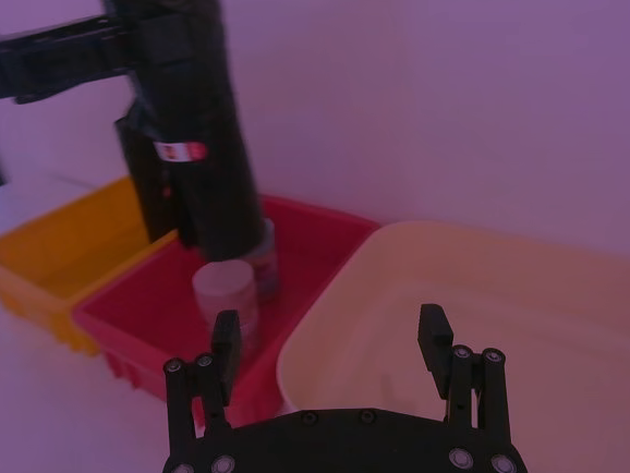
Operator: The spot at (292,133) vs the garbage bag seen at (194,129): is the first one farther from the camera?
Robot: Yes.
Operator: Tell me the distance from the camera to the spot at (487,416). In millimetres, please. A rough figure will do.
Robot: 126
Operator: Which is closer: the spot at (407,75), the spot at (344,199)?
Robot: spot at (407,75)
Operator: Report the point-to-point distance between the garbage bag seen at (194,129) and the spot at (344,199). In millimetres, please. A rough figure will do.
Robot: 262
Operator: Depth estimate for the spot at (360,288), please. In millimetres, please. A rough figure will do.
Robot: 428
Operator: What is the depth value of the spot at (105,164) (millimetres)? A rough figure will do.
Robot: 632
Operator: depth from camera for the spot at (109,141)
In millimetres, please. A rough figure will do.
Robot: 594
